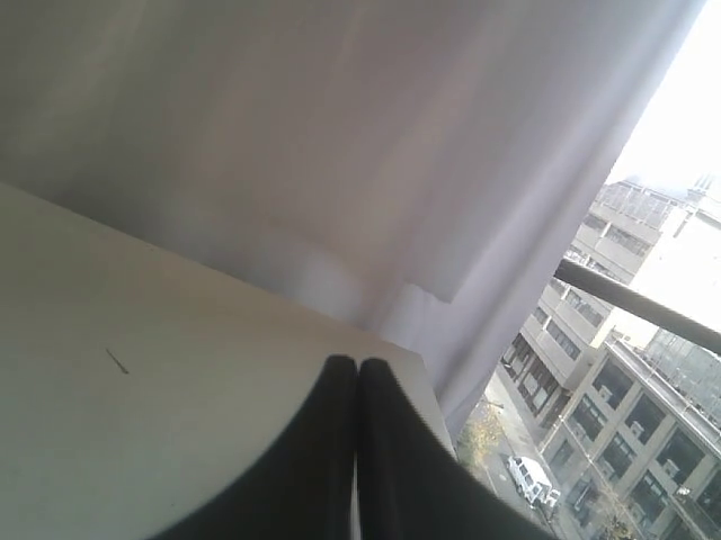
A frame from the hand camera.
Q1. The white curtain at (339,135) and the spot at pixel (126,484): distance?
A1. around 20.0 inches

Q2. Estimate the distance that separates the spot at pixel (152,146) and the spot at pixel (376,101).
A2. around 12.3 inches

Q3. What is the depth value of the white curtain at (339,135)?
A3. around 29.8 inches

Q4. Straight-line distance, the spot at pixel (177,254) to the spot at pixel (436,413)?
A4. around 16.9 inches

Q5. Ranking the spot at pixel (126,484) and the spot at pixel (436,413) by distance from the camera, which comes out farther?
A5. the spot at pixel (436,413)

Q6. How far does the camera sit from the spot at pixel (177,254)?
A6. around 32.1 inches

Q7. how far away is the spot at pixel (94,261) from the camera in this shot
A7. around 25.8 inches

